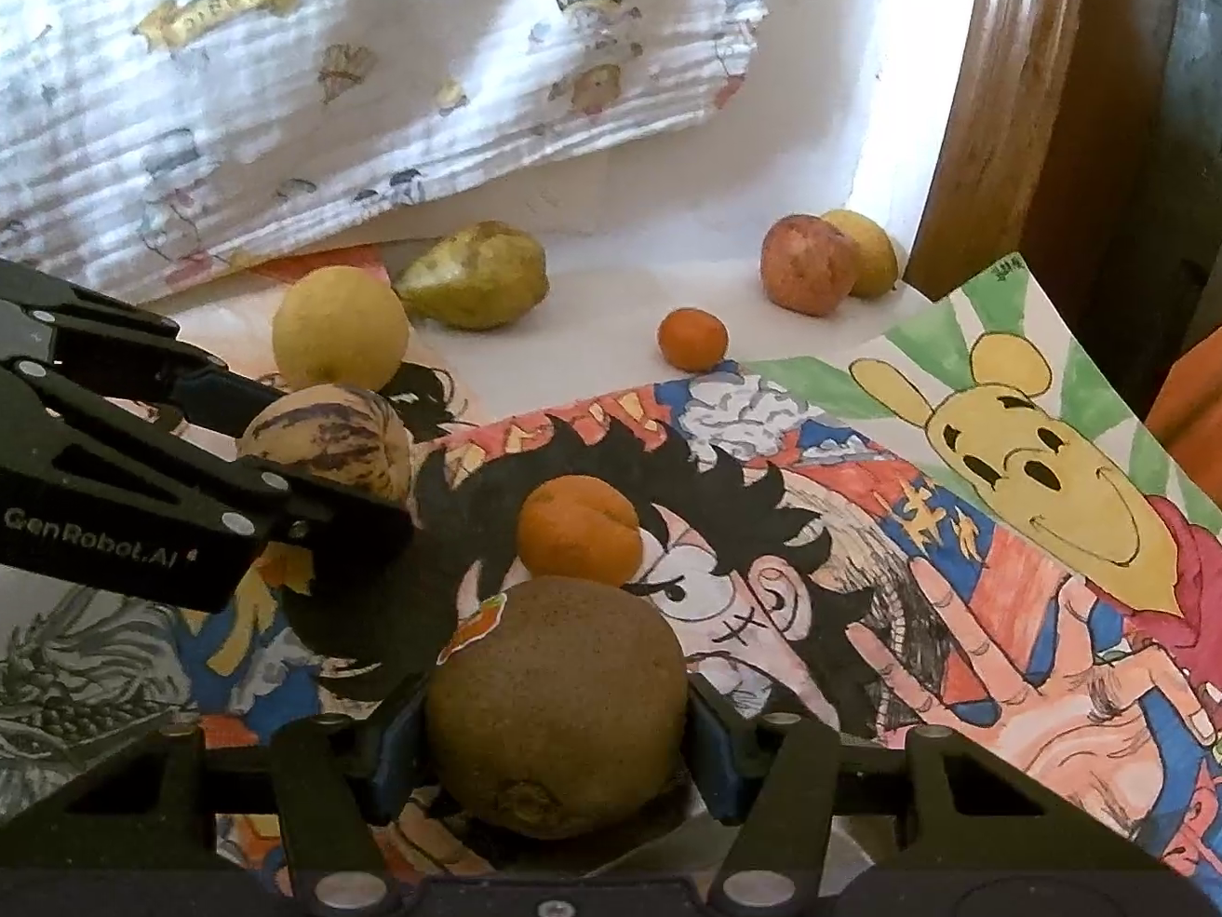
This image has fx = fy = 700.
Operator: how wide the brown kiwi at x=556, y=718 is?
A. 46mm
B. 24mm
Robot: A
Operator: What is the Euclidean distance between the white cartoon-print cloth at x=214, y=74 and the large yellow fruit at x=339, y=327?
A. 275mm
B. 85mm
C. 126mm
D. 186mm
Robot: C
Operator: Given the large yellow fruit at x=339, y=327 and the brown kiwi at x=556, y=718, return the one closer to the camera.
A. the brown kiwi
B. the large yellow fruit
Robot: A
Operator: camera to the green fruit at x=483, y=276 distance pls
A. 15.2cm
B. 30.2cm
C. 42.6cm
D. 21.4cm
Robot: B
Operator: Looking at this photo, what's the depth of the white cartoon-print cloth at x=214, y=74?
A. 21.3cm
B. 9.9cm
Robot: A
